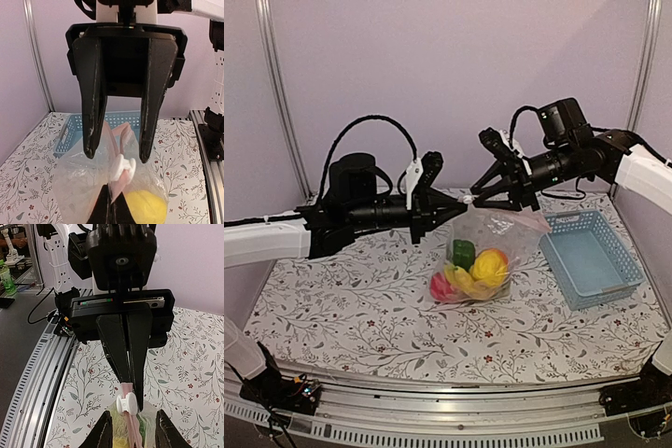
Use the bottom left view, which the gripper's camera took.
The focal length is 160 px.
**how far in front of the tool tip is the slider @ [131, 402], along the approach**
Counting only the direction the gripper points, the slider @ [131, 402] is ahead of the jaw tips by 6 mm.

